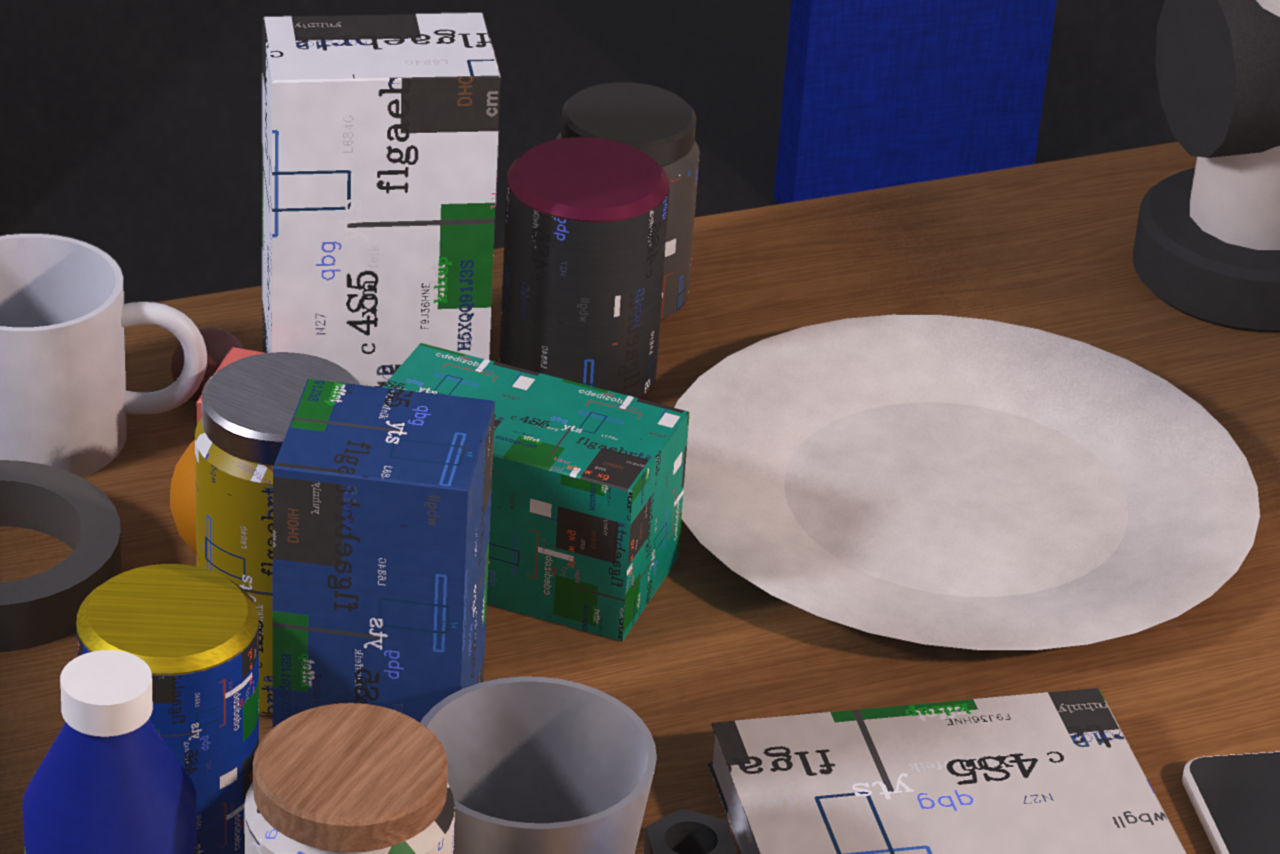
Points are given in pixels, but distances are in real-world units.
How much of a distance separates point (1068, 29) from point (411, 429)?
243.7 centimetres

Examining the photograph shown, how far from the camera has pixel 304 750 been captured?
119.7 cm

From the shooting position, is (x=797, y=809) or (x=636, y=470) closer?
(x=797, y=809)

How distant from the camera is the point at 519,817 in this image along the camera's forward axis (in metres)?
1.33

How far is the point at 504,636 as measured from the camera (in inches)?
59.08

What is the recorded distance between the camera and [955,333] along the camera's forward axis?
1698 millimetres

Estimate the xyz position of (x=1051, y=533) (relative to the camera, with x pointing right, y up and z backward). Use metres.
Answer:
(0.183, -0.047, -1.581)

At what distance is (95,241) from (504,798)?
1925 mm

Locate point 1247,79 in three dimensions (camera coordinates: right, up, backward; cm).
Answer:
(28.5, 16.3, -167.2)

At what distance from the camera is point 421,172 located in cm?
155.4

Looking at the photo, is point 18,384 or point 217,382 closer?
point 217,382

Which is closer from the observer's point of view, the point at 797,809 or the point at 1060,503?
the point at 797,809

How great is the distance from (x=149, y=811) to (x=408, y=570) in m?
0.15

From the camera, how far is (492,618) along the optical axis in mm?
1511

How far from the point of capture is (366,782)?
1.18m

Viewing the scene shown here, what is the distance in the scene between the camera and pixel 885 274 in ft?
5.81

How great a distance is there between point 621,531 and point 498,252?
32.9 centimetres
